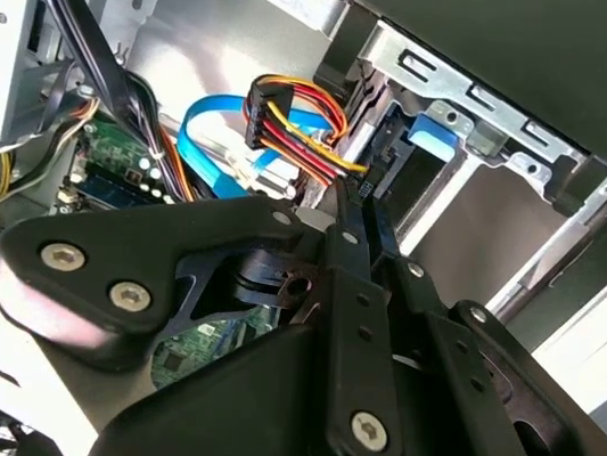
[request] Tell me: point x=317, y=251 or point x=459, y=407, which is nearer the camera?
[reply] It's point x=459, y=407.
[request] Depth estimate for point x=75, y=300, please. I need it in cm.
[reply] About 6.8 cm from the camera.
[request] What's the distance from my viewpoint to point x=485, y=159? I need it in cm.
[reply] Close to 16.4 cm.
